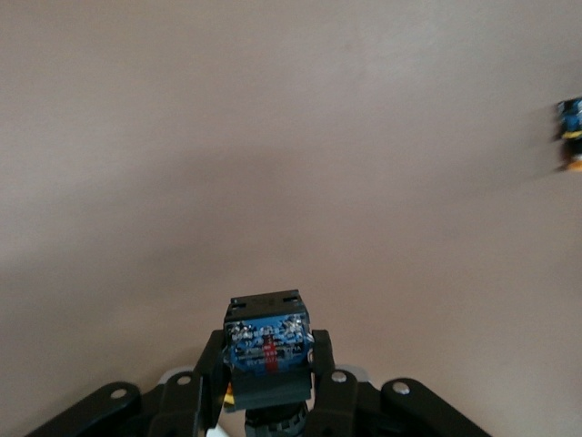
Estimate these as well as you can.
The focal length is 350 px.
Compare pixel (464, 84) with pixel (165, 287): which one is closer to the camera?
pixel (464, 84)

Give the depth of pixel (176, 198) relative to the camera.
around 0.404 m

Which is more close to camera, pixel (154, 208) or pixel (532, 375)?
pixel (154, 208)

